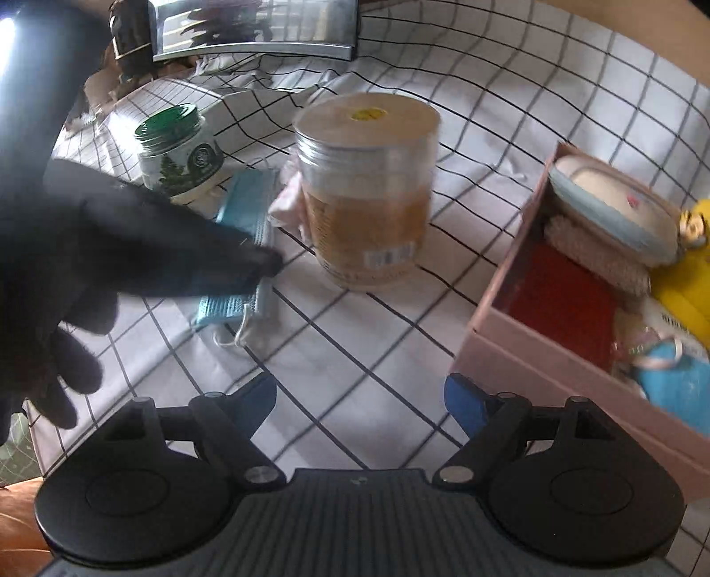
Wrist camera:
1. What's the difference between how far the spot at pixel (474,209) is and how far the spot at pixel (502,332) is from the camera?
About 14 cm
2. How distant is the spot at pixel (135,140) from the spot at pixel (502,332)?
About 33 cm
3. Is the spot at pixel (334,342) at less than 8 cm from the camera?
No
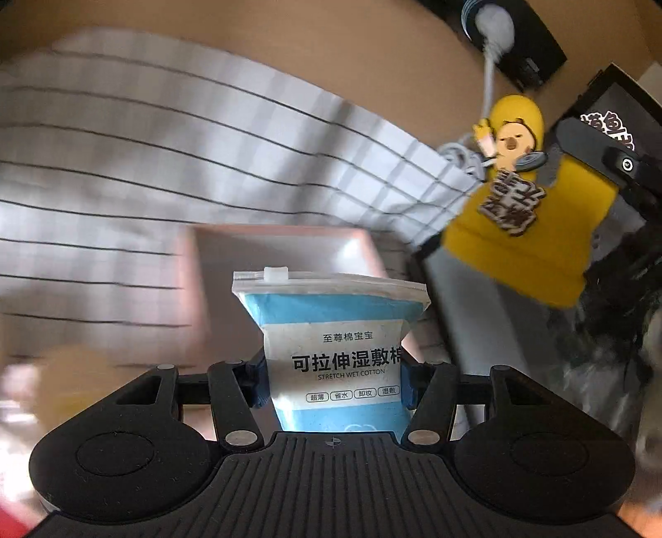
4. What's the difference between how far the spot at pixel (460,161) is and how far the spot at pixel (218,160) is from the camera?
About 7 cm
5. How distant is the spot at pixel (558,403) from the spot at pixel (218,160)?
About 32 cm
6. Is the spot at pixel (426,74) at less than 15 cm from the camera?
No
